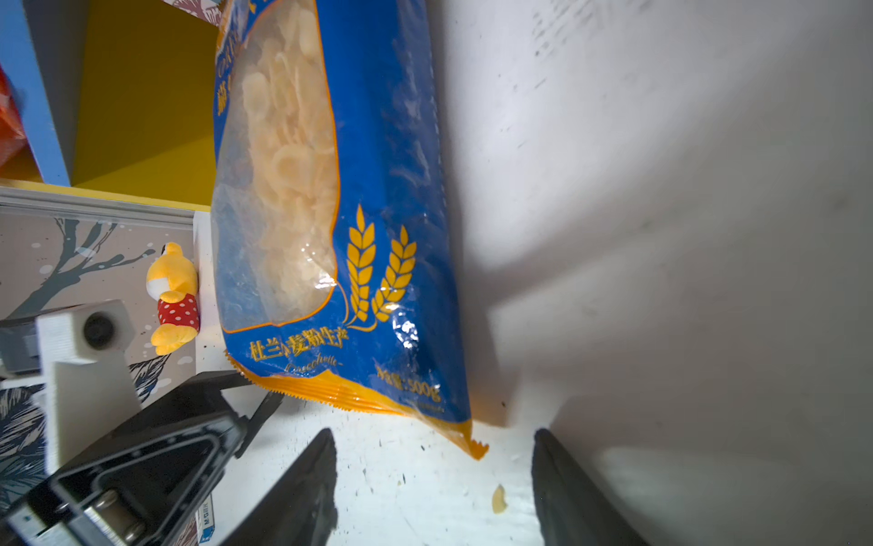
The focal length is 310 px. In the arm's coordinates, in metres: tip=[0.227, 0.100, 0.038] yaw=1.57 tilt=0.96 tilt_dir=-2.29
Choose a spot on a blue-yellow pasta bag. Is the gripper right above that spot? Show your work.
Blue-yellow pasta bag: at (334, 277)
Where the gripper would land: (461, 430)
Offset right in the picture ≈ -0.043 m
Offset up in the picture ≈ 0.050 m
Picture right, in the arm's axes = (cos(yaw), sin(yaw)) = (cos(1.57), sin(1.57)) = (0.001, 1.000)
Picture up, in the arm's axes = (-sin(yaw), cos(yaw)) = (-1.000, 0.001)
Move = offset right * picture right + offset up * picture up = -0.043 * (0.001, 1.000) + 0.050 * (-1.000, 0.001) = (-0.050, -0.043) m
Goal = tip + move = (0.227, 0.100) + (-0.050, -0.043) = (0.177, 0.057) m
Distance to move = sqrt((-0.050)^2 + (-0.043)^2) = 0.066 m
Lined up (within 0.02 m)? 0.066 >= 0.02, so no
